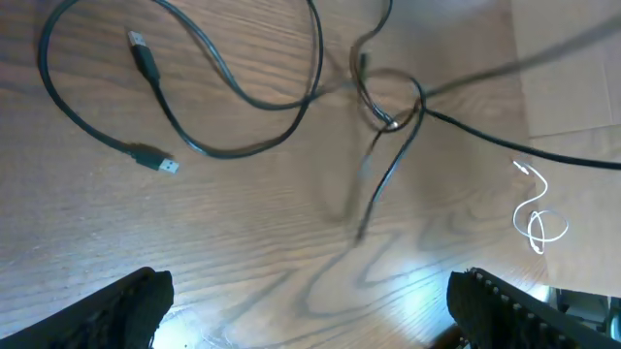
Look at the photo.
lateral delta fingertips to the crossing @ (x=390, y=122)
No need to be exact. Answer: Something like 12 centimetres right.
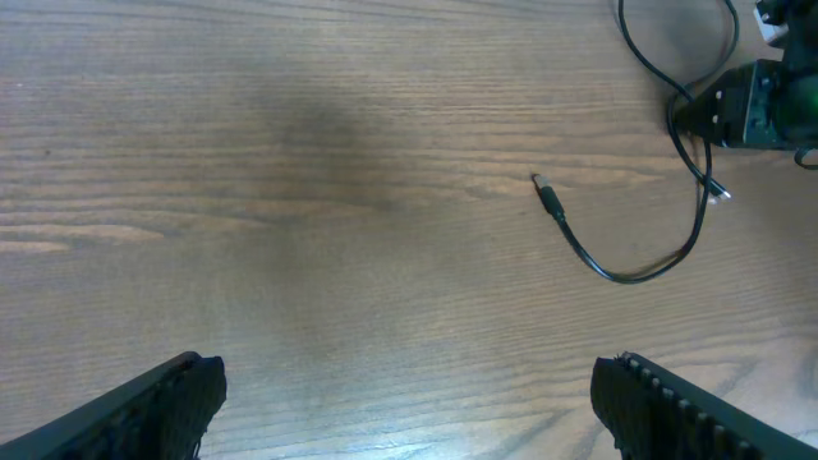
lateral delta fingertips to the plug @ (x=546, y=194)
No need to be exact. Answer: Something like 12 centimetres right.
